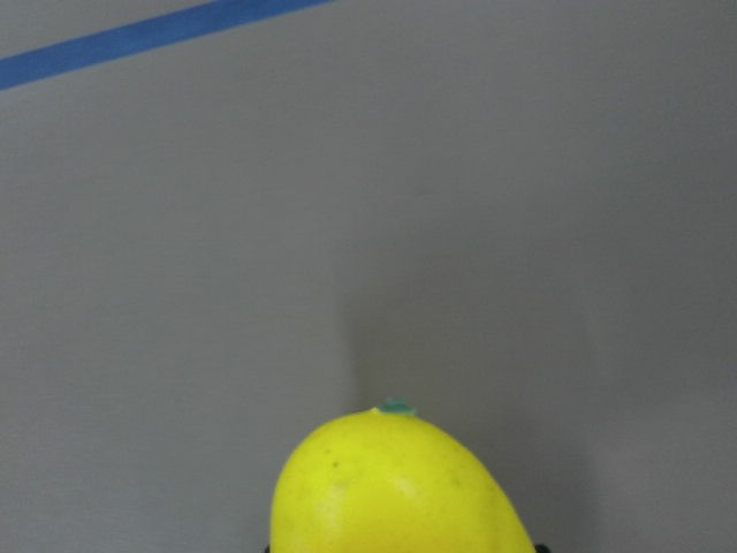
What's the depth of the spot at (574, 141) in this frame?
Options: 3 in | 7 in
7 in
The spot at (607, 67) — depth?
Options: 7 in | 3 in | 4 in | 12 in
7 in
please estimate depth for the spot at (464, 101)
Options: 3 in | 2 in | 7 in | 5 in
7 in
